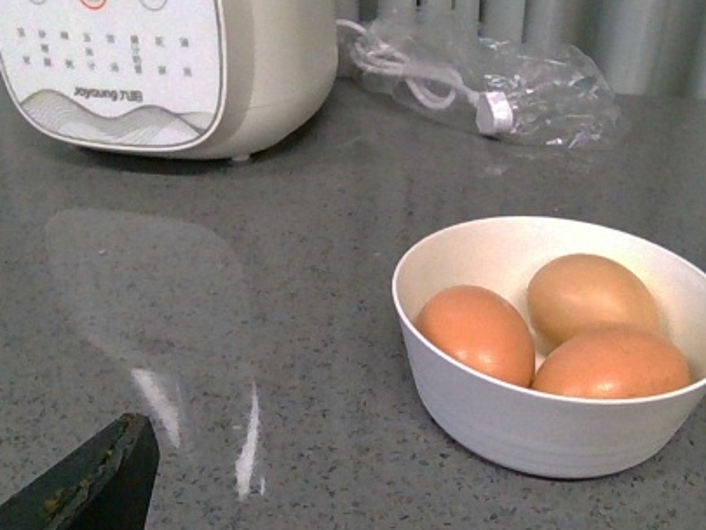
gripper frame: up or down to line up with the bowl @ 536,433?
Down.

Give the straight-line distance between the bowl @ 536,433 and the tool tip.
0.12 meters.

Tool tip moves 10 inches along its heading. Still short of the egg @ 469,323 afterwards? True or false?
False.

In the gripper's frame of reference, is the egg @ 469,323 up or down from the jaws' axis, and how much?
0.06 meters down.

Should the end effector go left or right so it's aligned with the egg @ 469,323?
Right.

